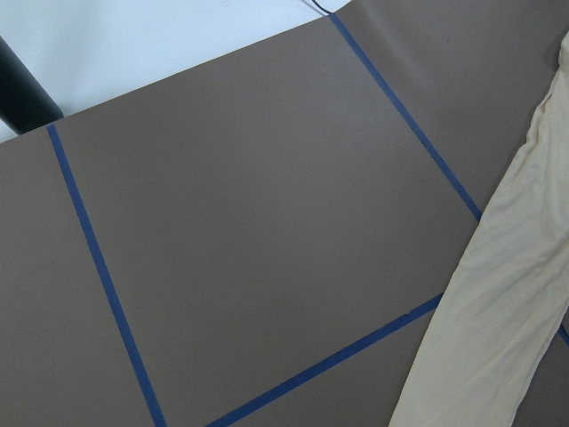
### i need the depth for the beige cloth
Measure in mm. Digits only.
441

